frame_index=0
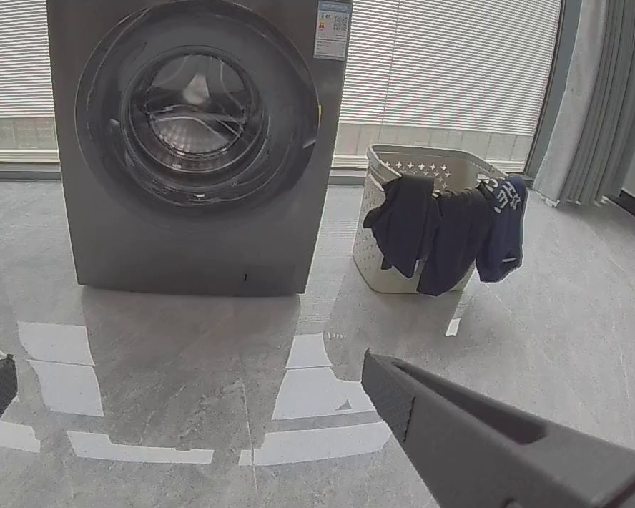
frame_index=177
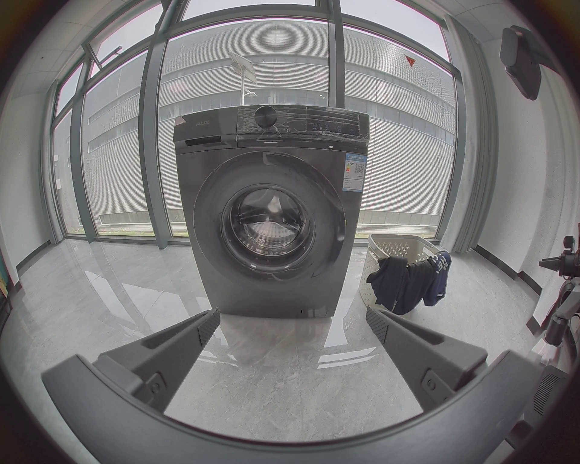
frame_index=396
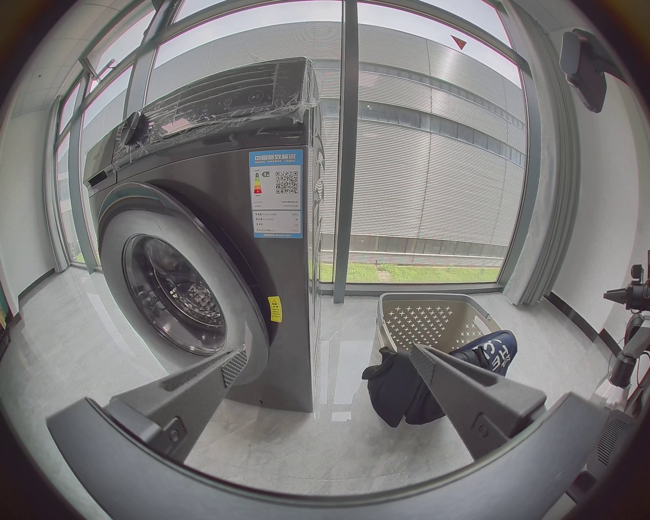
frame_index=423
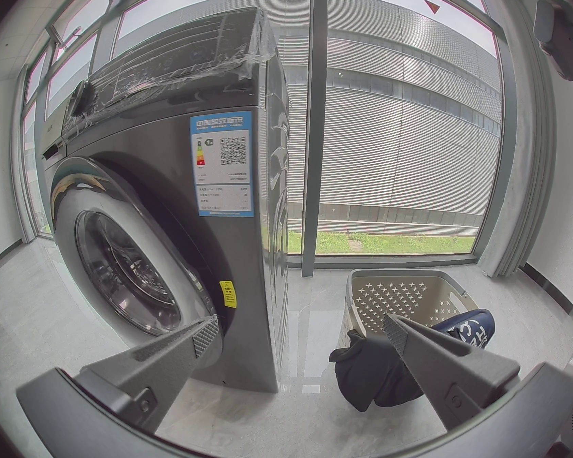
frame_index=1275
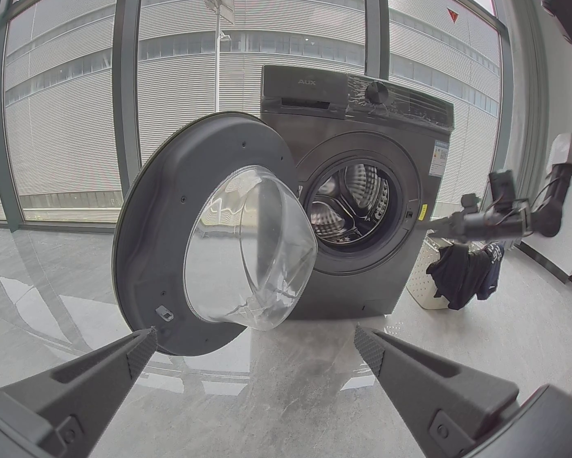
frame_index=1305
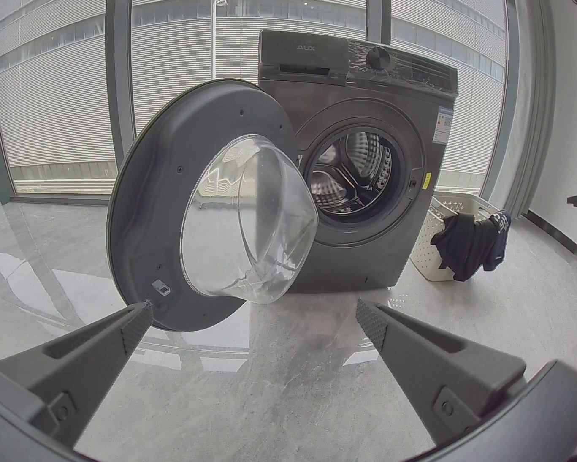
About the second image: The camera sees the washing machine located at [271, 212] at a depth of 488 mm.
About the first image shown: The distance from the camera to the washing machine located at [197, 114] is 671 mm.
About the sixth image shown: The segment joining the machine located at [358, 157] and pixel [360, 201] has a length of 157 mm.
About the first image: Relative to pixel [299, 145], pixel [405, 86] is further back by 857 mm.
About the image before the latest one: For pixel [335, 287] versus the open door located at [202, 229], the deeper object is pixel [335, 287].
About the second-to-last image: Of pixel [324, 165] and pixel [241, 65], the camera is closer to pixel [324, 165].
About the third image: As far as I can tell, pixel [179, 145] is 170 mm from the camera.
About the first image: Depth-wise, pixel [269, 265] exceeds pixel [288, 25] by 308 mm.
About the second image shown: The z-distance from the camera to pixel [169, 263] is 1033 mm.
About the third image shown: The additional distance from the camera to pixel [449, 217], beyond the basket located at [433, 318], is 417 mm.
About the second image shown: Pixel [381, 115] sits 980 mm from the camera.
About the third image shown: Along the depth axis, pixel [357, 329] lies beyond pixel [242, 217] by 646 mm.
